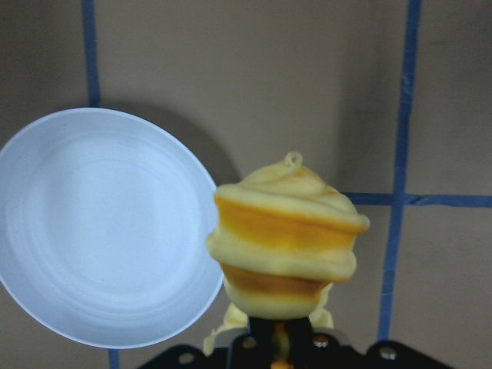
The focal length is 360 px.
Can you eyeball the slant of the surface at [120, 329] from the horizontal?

50 deg

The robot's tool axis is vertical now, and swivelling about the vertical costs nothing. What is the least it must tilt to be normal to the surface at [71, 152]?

14 deg

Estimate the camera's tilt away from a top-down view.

14 deg

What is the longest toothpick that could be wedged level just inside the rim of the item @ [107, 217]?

19.0 centimeters

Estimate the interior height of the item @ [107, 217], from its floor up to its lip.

2.4 centimeters

